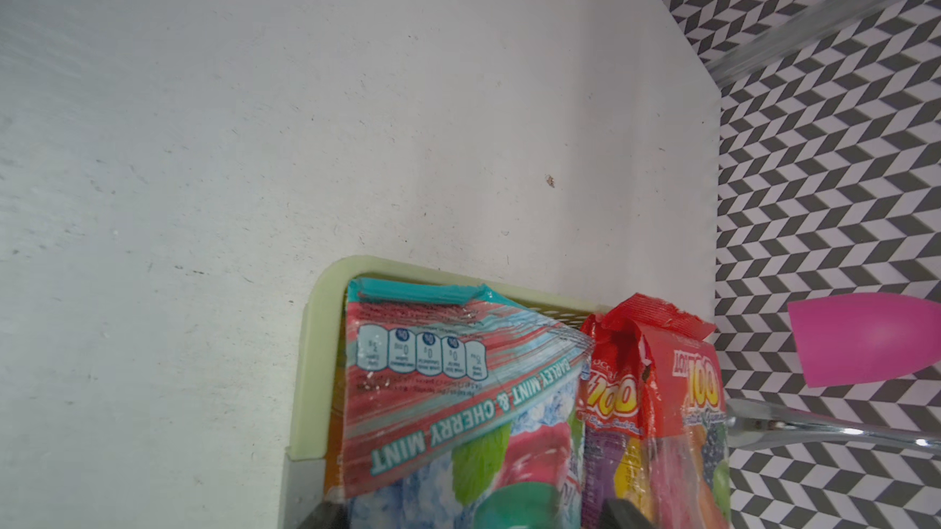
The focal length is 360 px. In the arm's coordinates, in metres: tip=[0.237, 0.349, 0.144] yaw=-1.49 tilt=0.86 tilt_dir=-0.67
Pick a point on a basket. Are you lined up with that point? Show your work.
Basket: at (308, 360)
Spot straight below the gripper: (434, 502)
Offset right in the image ≈ -0.026 m
Offset up in the image ≈ 0.036 m
Image right, in the arm's axes = (cos(yaw), sin(yaw)) = (cos(-1.49), sin(-1.49)) = (0.081, -0.997)
Image up, in the arm's axes = (-sin(yaw), cos(yaw)) = (0.997, 0.081)
Move = offset right × image right + offset up × image up = -0.026 × (0.081, -0.997) + 0.036 × (0.997, 0.081) = (0.034, 0.029) m
New position = tip + move = (0.237, 0.349) + (0.034, 0.029) = (0.271, 0.378) m
Distance to move = √(0.034² + 0.029²) = 0.045 m
Lined up (within 0.02 m)? 0.045 ≥ 0.02, so no
